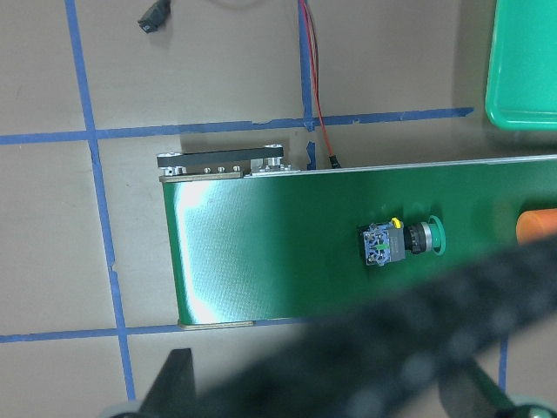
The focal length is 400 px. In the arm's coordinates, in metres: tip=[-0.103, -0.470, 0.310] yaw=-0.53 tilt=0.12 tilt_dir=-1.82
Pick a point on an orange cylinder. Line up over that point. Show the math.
Orange cylinder: pixel (536, 224)
Where the gripper would land: (285, 216)
Offset right in the image ≈ 0.248 m
Offset up in the image ≈ -0.010 m
Image right, in the arm's axes = (cos(yaw), sin(yaw)) = (cos(-0.53), sin(-0.53)) = (0.863, -0.506)
Image up, in the arm's axes = (-sin(yaw), cos(yaw)) = (0.506, 0.863)
Move = offset right × image right + offset up × image up = 0.248 × (0.863, -0.506) + (-0.010) × (0.506, 0.863) = (0.209, -0.134) m
Goal = tip + move = (-0.103, -0.470) + (0.209, -0.134) = (0.106, -0.604) m
Length of the move = √(0.209² + (-0.134)²) = 0.248 m
Lined up to begin with (within 0.02 m)? 0.248 ≥ 0.02, so no
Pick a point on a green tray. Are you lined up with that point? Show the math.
Green tray: pixel (520, 97)
Where the gripper would land: (285, 216)
Offset right in the image ≈ 0.268 m
Offset up in the image ≈ 0.116 m
Image right, in the arm's axes = (cos(yaw), sin(yaw)) = (cos(-0.53), sin(-0.53)) = (0.863, -0.506)
Image up, in the arm's axes = (-sin(yaw), cos(yaw)) = (0.506, 0.863)
Move = offset right × image right + offset up × image up = 0.268 × (0.863, -0.506) + 0.116 × (0.506, 0.863) = (0.290, -0.036) m
Goal = tip + move = (-0.103, -0.470) + (0.290, -0.036) = (0.187, -0.506) m
Length of the move = √(0.290² + (-0.036)²) = 0.292 m
Lined up (within 0.02 m)? 0.292 ≥ 0.02, so no
